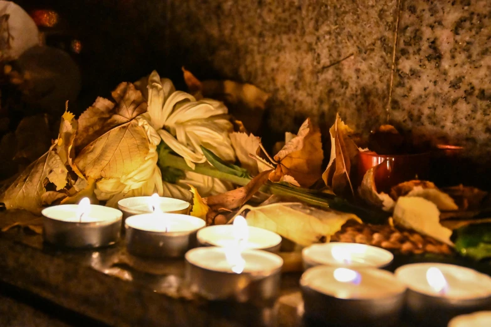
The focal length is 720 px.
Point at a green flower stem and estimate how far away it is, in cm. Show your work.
Pixel: (281, 189)
Opposite edges: (158, 161), (386, 217)
Size in the image = √((386 - 158)² + (217 - 161)²) = 235 px
True size ≈ 11.2 cm
Depth = focal length × true size / size in the image = 720 × 11.2 / 235 = 34.3 cm
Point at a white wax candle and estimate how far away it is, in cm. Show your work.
Pixel: (352, 282)
Opposite edges: (301, 278), (404, 287)
Size in the image = √((404 - 301)² + (287 - 278)²) = 103 px
True size ≈ 4.0 cm
Depth = focal length × true size / size in the image = 720 × 4.0 / 103 = 28.0 cm
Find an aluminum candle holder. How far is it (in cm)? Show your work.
Pixel: (237, 282)
Opposite edges: (186, 269), (279, 282)
Size in the image = √((279 - 186)² + (282 - 269)²) = 94 px
True size ≈ 3.7 cm
Depth = focal length × true size / size in the image = 720 × 3.7 / 94 = 28.3 cm
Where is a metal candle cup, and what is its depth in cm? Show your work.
Pixel: (352, 295)
Opposite edges: (302, 290), (402, 301)
Size in the image = √((402 - 302)² + (301 - 290)²) = 101 px
True size ≈ 3.8 cm
Depth = focal length × true size / size in the image = 720 × 3.8 / 101 = 27.1 cm
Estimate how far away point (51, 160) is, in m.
0.375
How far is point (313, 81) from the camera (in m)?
0.407
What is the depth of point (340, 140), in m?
0.347
